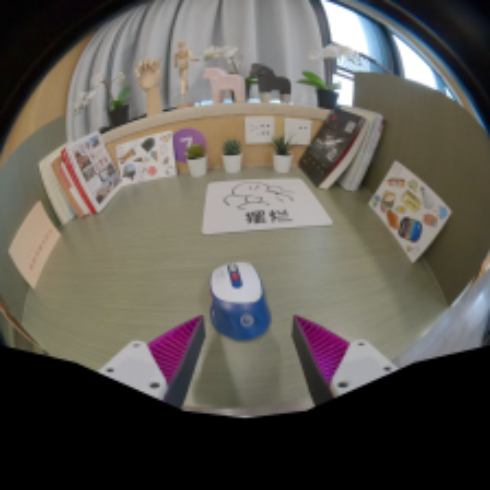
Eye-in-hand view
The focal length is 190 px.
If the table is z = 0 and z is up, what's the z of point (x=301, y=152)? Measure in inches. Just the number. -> 1.9
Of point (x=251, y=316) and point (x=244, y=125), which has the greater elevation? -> point (x=244, y=125)
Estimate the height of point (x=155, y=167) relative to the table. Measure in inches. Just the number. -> 1.5
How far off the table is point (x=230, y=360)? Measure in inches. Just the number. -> 0.0
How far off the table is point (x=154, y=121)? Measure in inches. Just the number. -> 7.5
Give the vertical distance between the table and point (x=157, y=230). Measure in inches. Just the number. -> 0.0
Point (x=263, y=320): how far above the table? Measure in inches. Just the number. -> 0.8
